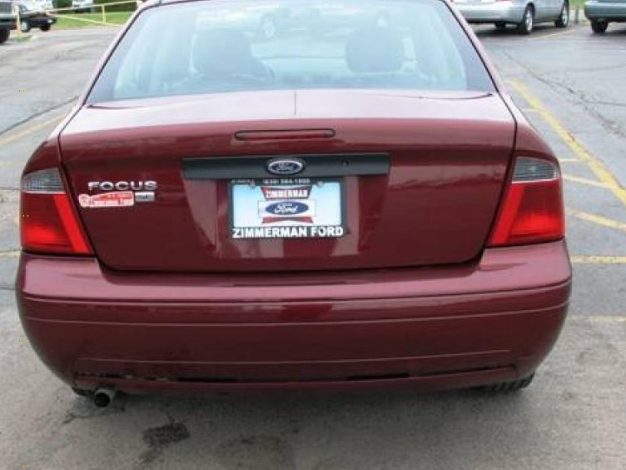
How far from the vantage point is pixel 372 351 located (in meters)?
2.83

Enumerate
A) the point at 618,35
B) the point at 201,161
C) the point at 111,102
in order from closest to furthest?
the point at 201,161 → the point at 111,102 → the point at 618,35

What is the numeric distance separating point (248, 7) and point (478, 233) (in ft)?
5.42

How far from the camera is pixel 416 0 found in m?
4.06

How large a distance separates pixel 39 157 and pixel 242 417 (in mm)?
1333

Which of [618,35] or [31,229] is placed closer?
[31,229]

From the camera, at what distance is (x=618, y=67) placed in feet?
49.8

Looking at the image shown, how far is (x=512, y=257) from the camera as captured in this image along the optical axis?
2940mm

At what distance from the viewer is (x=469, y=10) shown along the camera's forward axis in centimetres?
2106

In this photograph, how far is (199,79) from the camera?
11.6ft

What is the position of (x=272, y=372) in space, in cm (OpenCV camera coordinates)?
(-13, 44, 288)

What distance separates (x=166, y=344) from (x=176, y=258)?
28 cm

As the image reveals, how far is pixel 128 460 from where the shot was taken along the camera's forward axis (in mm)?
3287

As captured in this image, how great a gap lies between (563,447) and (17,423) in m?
2.12

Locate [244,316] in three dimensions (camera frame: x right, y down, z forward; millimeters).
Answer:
(-213, 252, 2791)

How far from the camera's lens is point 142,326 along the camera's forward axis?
111 inches

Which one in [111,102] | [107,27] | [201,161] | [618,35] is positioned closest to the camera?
[201,161]

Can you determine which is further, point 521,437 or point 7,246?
point 7,246

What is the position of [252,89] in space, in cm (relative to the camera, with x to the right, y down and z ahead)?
(-23, -55, 338)

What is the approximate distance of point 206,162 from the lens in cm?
282

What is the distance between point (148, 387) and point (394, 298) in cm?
88

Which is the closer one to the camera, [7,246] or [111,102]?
[111,102]

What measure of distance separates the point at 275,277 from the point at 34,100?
1124 cm
